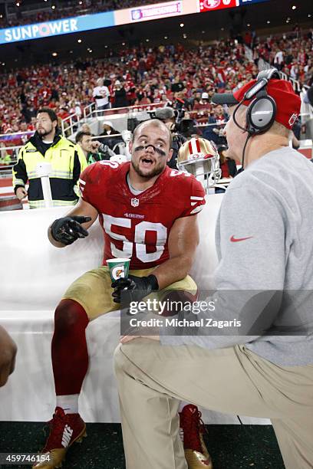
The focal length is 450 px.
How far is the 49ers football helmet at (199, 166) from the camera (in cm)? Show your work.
Endpoints: (180, 147), (220, 176)
Actual size ≈ 27.7 cm
Apparent size = √((220 − 180)² + (176 − 147)²) = 49 px
Distance = focal length × actual size / apparent size = 450 × 27.7 / 49 = 254.4 cm
